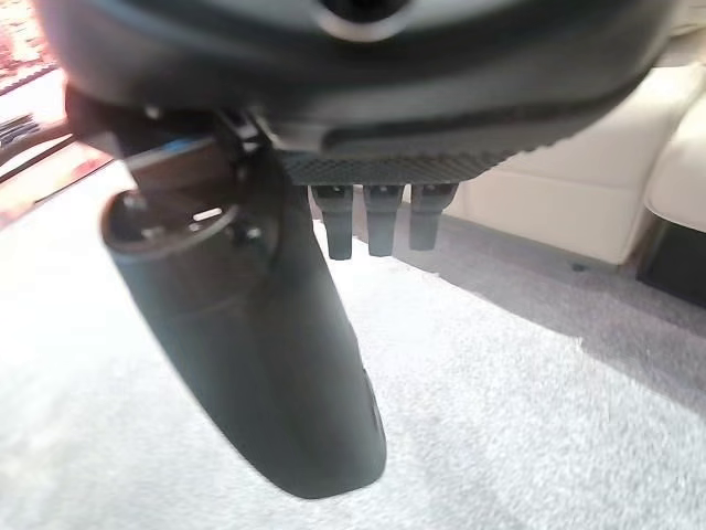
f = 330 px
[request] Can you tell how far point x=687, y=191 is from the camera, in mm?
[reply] 359 millimetres
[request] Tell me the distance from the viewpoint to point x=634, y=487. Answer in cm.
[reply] 38.9 centimetres
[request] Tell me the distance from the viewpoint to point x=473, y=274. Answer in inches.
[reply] 27.6 inches
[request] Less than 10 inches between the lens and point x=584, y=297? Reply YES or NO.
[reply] NO
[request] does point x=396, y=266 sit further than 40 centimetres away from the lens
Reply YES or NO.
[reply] YES
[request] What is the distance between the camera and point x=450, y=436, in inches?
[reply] 19.6 inches
